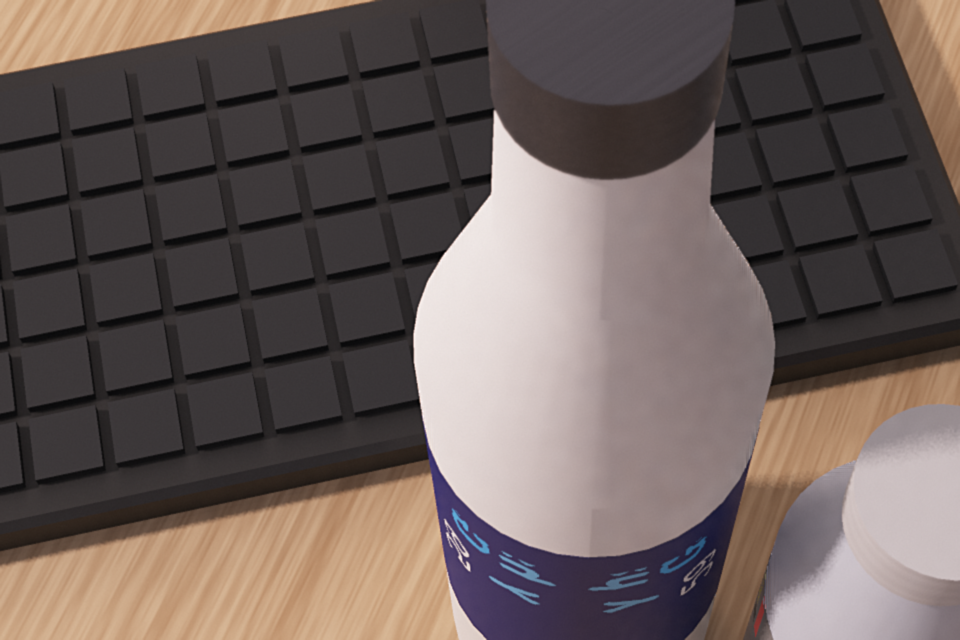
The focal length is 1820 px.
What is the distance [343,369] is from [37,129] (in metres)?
0.11

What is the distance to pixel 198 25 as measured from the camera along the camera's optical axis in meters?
0.50

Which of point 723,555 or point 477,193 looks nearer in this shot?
point 723,555

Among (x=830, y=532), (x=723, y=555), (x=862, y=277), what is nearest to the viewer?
(x=830, y=532)

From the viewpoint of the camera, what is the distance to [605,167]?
226 mm

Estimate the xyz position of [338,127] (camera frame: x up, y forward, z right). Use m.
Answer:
(0.049, 0.468, -0.036)

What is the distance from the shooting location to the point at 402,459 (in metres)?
0.44

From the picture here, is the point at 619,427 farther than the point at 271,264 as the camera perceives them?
No

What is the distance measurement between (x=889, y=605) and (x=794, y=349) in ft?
0.47

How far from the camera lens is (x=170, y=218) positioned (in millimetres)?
457

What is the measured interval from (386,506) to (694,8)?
0.24m

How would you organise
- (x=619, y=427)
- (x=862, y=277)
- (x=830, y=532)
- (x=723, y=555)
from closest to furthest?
(x=619, y=427) → (x=830, y=532) → (x=723, y=555) → (x=862, y=277)

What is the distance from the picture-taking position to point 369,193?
458 mm

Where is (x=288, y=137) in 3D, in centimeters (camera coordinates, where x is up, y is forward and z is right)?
(4.7, 47.0, -4.9)

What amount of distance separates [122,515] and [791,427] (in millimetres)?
162

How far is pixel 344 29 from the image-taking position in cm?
48.5

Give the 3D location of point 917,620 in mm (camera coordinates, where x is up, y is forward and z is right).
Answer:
(-50, 302, 72)

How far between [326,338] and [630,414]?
0.18m

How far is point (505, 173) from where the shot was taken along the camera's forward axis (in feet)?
0.80

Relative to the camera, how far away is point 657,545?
31.1 centimetres

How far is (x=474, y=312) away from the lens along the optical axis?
0.28m

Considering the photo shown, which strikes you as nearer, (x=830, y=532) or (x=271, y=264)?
(x=830, y=532)
